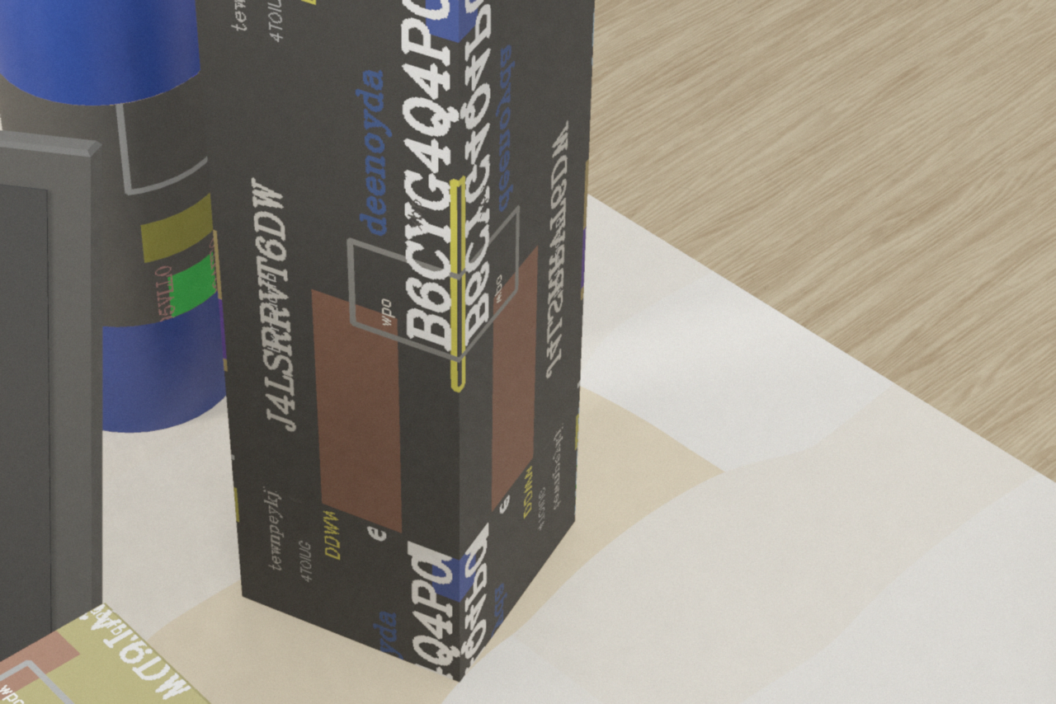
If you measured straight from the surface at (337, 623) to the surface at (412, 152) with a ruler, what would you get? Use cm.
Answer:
16.4 centimeters
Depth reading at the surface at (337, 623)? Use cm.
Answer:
69.4 centimeters
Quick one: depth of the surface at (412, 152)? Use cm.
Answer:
58.0 centimeters
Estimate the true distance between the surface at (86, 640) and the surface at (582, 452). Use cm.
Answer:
36.5 centimeters
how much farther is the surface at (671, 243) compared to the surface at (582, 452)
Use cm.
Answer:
141.1 centimeters
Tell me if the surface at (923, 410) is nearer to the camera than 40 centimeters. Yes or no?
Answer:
No
